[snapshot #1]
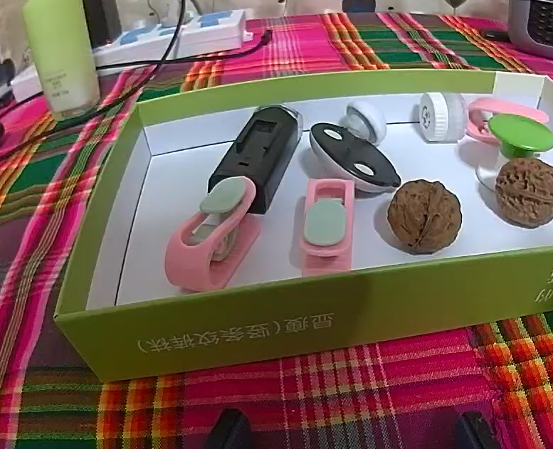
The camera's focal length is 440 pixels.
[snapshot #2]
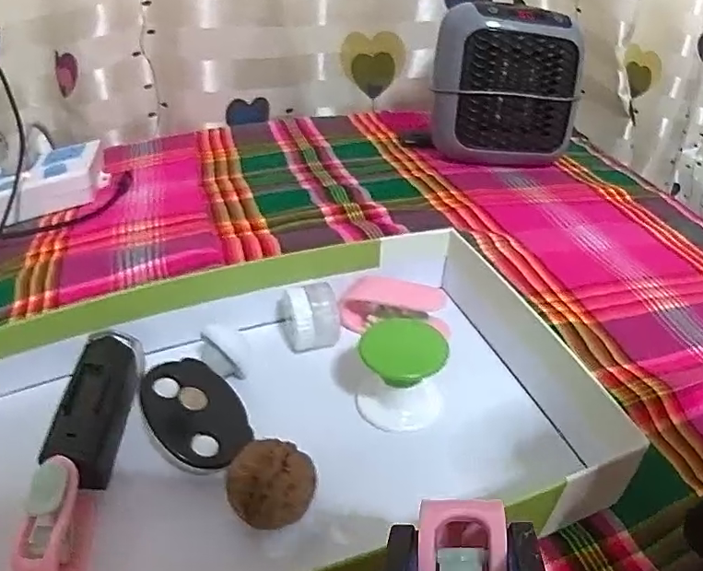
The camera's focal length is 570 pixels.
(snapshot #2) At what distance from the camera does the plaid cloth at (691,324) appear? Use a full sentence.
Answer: The range from the camera to the plaid cloth at (691,324) is 27.8 cm.
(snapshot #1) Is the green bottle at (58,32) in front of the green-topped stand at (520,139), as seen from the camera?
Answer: No
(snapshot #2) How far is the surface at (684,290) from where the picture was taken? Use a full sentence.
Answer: The surface at (684,290) is at a depth of 30.7 cm.
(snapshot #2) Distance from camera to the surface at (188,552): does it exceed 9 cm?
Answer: Yes
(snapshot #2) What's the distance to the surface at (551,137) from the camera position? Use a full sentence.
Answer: The surface at (551,137) has a depth from the camera of 42.9 cm.
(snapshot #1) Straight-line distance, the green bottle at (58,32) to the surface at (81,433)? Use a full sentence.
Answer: The real-world distance between the green bottle at (58,32) and the surface at (81,433) is approximately 29.1 cm.
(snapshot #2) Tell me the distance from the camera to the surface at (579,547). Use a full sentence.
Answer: The camera sees the surface at (579,547) at a depth of 16.7 cm.
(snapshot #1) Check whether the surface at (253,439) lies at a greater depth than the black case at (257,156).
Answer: No
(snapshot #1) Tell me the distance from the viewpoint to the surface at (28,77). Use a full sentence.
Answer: Seen from the camera, the surface at (28,77) lies at a depth of 40.0 cm.
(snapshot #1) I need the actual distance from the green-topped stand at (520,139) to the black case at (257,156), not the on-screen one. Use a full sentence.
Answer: The straight-line distance between the green-topped stand at (520,139) and the black case at (257,156) is 11.8 cm.
